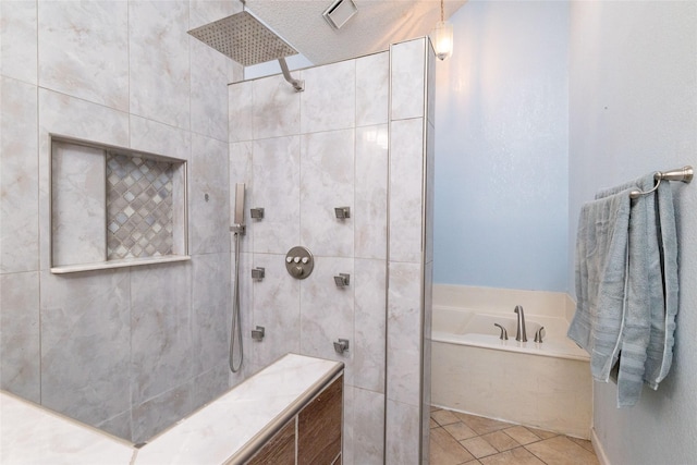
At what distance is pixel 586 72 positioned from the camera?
2035mm

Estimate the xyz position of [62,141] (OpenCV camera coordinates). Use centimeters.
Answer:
(-107, -34, 118)

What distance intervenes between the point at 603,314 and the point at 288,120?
63.3 inches

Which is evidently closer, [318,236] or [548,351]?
[318,236]

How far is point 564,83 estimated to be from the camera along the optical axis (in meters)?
2.63

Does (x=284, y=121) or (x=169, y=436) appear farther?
(x=284, y=121)

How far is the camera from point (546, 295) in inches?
106

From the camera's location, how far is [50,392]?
3.70 ft

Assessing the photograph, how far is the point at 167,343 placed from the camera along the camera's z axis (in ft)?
4.98

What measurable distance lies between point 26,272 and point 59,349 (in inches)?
11.9

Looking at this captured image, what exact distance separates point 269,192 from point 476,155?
2.04 metres

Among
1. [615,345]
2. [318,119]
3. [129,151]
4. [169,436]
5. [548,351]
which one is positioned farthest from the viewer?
[548,351]

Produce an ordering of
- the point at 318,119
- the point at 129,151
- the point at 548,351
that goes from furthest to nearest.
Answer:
the point at 548,351 → the point at 318,119 → the point at 129,151

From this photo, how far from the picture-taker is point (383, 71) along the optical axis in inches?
58.1

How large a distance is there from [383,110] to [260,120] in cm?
71

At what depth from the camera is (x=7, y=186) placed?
1.02 metres

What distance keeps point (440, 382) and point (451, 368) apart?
0.14 metres

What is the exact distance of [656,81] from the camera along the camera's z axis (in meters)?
1.08

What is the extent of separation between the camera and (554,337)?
2.31 meters

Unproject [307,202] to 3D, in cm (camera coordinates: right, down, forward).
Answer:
(-21, -16, 165)

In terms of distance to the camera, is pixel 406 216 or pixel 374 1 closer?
pixel 406 216

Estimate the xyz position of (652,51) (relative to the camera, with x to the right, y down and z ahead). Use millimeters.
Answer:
(1063, -631, 1101)

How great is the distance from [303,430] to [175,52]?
5.62 ft
